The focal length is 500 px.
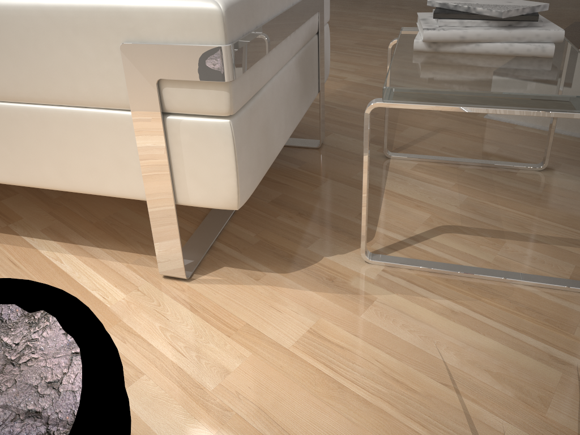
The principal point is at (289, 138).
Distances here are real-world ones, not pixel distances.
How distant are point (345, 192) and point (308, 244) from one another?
26 centimetres

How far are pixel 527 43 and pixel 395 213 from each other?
1.63ft

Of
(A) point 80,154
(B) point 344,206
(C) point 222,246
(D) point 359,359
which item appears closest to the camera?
(D) point 359,359

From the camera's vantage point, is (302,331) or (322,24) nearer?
(302,331)

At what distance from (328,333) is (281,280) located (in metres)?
0.17

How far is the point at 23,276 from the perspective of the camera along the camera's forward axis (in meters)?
1.07

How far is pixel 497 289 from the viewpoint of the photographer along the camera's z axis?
984 millimetres

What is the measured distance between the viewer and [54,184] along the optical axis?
103 cm

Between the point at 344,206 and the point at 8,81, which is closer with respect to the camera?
the point at 8,81

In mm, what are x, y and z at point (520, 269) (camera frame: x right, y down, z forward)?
(483, 274, 1038)

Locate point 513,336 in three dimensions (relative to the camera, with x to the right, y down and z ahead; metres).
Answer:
(0.39, 0.35, 0.87)

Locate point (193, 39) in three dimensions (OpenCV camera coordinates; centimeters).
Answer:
(-16, -16, 81)

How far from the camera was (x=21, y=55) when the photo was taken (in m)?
0.92

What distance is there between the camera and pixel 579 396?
762 millimetres

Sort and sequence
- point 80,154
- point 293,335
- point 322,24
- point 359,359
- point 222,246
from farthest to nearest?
point 322,24 → point 222,246 → point 80,154 → point 293,335 → point 359,359

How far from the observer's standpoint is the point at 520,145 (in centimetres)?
158

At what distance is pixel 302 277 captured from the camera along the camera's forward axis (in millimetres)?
1036

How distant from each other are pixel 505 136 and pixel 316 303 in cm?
101

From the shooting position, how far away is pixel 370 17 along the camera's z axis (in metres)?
3.68

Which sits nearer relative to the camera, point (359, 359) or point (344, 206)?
point (359, 359)

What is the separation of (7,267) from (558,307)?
115 centimetres

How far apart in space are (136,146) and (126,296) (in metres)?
0.32

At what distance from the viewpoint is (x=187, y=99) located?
862 millimetres
